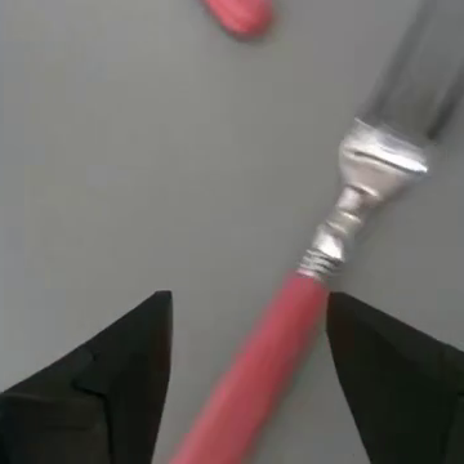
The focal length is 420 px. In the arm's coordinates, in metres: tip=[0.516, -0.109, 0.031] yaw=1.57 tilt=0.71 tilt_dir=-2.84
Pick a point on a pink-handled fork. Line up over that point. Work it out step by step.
Pink-handled fork: at (315, 321)
Where the gripper would land: (265, 319)
Gap right in the picture: about 0.015 m
Gap up in the picture: about 0.000 m
Picture right, in the arm's axes = (cos(yaw), sin(yaw)) = (cos(1.57), sin(1.57)) = (0.001, 1.000)
Picture up, in the arm's axes = (-sin(yaw), cos(yaw)) = (-1.000, 0.001)
Move = gap right * picture right + gap up * picture up = 0.015 * (0.001, 1.000) + 0.000 * (-1.000, 0.001) = (0.000, 0.015) m
Target = tip + move = (0.516, -0.109) + (0.000, 0.015) = (0.516, -0.094) m
Distance to move = sqrt(0.000^2 + 0.015^2) = 0.015 m
Lined up before the move (within 0.02 m)? 0.015 < 0.02, so yes
